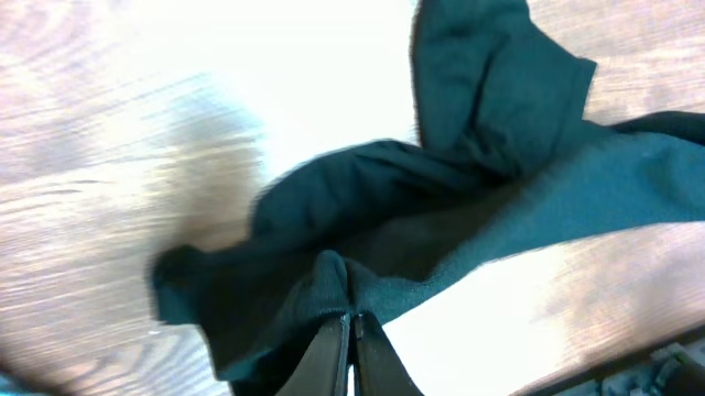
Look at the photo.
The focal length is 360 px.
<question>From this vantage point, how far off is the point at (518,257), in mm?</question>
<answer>394 millimeters</answer>
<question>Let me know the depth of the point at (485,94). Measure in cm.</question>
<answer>33.4 centimeters</answer>
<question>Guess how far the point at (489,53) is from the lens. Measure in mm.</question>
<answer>334 millimeters</answer>
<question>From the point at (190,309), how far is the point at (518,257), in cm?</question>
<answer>33.5 centimeters</answer>
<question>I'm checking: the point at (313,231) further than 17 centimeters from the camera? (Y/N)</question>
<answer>Y</answer>
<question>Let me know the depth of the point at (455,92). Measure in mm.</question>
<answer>335 millimeters</answer>
